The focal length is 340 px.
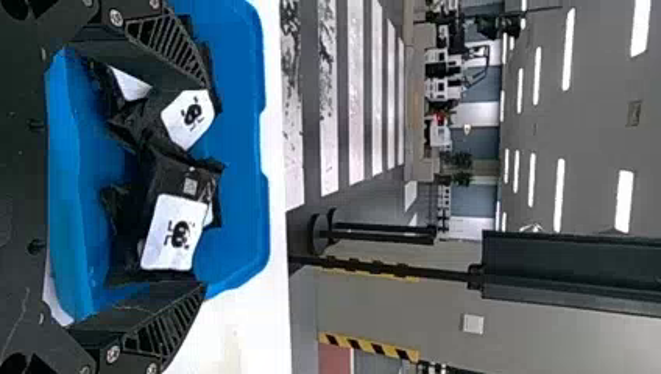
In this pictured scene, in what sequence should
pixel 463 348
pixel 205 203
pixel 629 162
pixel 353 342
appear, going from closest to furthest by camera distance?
1. pixel 205 203
2. pixel 463 348
3. pixel 353 342
4. pixel 629 162

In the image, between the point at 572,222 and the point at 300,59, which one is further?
the point at 572,222

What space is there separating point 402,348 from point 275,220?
2.31 metres

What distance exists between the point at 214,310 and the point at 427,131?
9192 mm

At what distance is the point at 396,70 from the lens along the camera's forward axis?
558.2 cm

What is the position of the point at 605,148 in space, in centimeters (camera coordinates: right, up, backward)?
(328.5, 44.3, -399.5)

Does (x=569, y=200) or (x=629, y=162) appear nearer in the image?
(x=629, y=162)

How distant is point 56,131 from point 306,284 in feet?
7.98

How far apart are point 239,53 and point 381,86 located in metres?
4.43

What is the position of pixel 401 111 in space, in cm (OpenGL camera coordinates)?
(128.8, 136.2, -616.8)

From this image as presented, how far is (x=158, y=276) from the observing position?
303 millimetres

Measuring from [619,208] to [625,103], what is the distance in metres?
1.13

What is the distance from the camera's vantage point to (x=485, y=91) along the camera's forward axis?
10844mm

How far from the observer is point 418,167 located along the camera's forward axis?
23.284 feet

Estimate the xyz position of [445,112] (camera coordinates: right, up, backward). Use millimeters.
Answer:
(3244, 2074, -9573)

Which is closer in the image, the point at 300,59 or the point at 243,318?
the point at 243,318

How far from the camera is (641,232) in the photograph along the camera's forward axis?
3164 mm

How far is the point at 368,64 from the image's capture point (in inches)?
154.98

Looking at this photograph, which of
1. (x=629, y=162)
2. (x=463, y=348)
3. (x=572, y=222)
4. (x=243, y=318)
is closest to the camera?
(x=243, y=318)

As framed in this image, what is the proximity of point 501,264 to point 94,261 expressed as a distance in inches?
63.59

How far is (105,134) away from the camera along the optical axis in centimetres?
31.0

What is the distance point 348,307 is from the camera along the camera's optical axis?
2.63 m

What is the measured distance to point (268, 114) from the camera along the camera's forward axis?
1.878 ft
